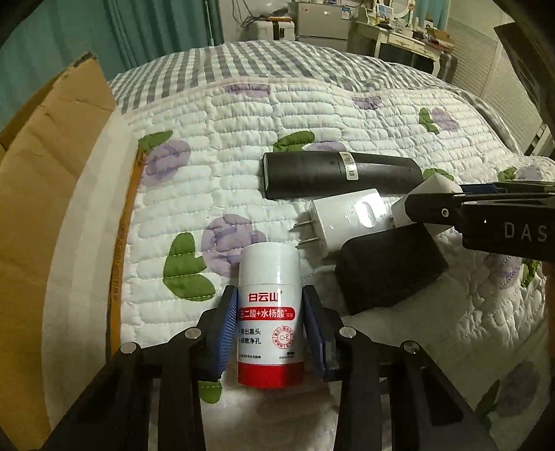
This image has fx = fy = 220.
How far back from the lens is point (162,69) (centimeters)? About 22.2 cm.
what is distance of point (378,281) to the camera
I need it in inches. About 4.2 in.
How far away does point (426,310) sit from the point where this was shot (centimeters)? About 10.2 cm.
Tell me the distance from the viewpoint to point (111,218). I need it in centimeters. About 10.1 cm.
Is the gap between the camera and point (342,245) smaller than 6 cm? Nope.
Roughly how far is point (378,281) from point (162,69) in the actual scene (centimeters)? About 35.5 cm.
